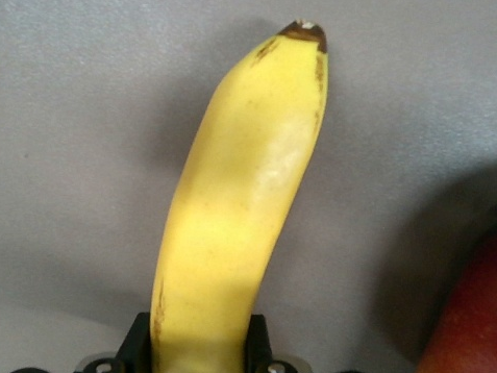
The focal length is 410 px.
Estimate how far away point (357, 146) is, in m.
0.151
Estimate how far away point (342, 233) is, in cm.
16.1
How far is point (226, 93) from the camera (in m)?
0.122
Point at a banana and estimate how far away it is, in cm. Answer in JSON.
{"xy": [253, 146], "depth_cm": 11.8}
